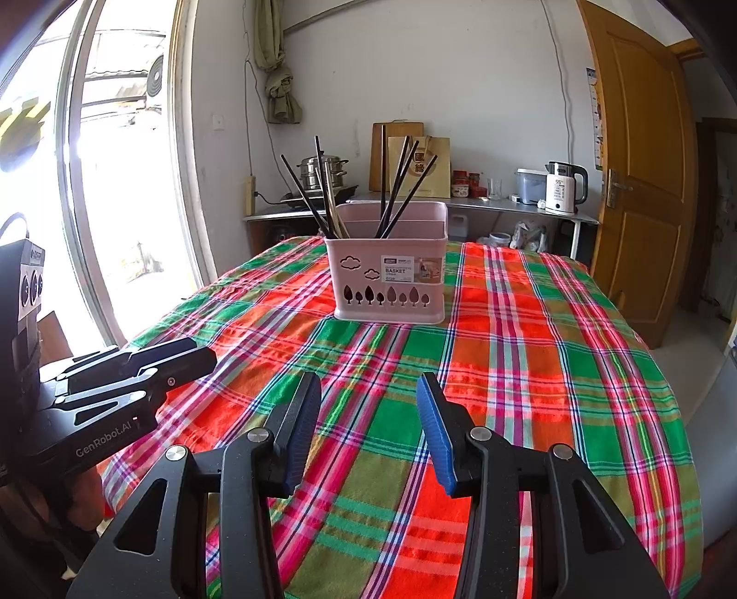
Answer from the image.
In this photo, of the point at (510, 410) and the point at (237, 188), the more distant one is the point at (237, 188).
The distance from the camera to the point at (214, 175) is 1220 mm.
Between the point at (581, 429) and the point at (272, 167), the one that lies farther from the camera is the point at (272, 167).
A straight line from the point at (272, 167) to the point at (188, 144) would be 622 mm long.
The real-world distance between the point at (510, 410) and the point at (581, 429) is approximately 75 mm.
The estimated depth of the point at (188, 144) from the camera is 1043 mm.
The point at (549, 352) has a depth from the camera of 273 mm.
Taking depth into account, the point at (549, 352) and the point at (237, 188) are 1624 mm apart.
